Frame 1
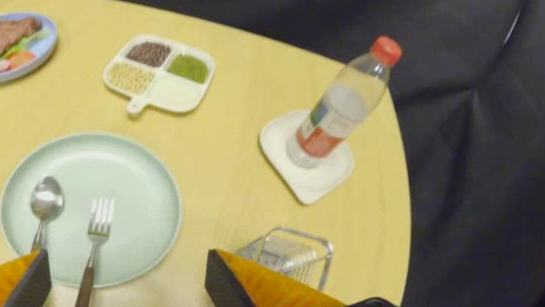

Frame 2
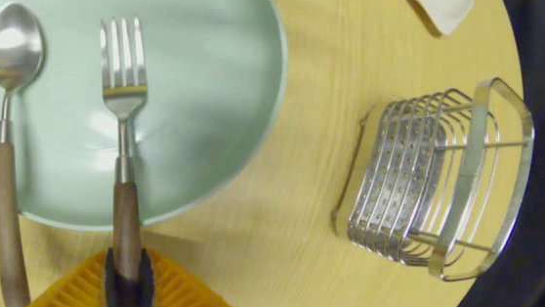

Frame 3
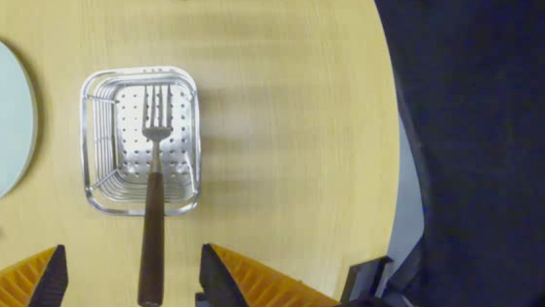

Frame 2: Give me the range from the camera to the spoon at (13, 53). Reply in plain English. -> Maybe 12.0cm.
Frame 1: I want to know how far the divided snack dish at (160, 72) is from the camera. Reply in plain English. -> Looks like 45.0cm.
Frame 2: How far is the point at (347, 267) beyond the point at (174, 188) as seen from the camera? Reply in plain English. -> 5.9cm, approximately.
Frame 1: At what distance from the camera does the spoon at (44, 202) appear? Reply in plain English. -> Its depth is about 26.9cm.
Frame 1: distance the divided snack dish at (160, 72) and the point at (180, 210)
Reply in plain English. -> My estimate is 26.2cm.
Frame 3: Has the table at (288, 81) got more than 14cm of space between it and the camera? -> yes
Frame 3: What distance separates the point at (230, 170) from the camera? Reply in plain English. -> The camera is 29.6cm from the point at (230, 170).
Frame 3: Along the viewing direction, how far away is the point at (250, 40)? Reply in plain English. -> About 28.7cm from the camera.
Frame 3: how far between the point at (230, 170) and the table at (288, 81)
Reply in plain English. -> Estimated: 11.2cm.
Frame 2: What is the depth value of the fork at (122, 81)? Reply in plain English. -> I'd say 14.8cm.
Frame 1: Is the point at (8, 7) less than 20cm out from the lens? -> no
